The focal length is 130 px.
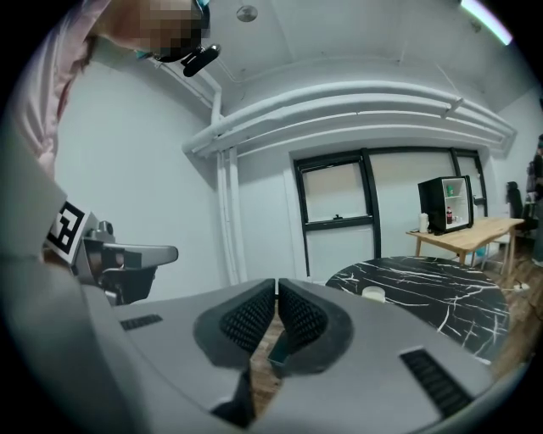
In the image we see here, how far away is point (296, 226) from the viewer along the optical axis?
138.0 cm

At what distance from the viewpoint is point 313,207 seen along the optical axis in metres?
1.636

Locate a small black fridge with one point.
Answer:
(445, 204)

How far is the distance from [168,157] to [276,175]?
1.239 metres

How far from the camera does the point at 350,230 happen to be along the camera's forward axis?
146.8cm

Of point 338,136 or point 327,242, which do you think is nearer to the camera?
point 338,136

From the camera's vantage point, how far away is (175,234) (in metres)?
1.107

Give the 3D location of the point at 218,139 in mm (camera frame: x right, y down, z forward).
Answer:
(-675, -890, 1290)

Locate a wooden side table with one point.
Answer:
(475, 233)

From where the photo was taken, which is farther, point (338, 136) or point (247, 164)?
point (247, 164)

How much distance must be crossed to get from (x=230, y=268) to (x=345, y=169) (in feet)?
6.200

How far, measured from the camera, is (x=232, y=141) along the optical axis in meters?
1.291

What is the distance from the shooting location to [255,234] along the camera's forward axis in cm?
153.9

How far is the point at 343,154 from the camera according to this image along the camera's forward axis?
4.719ft

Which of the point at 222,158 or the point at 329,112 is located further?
the point at 222,158

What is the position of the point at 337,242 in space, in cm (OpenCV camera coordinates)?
(77.3, 34.6, 152.6)

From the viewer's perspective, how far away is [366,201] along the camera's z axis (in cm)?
141.0

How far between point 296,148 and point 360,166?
85.0 centimetres

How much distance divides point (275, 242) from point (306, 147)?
1.145 meters
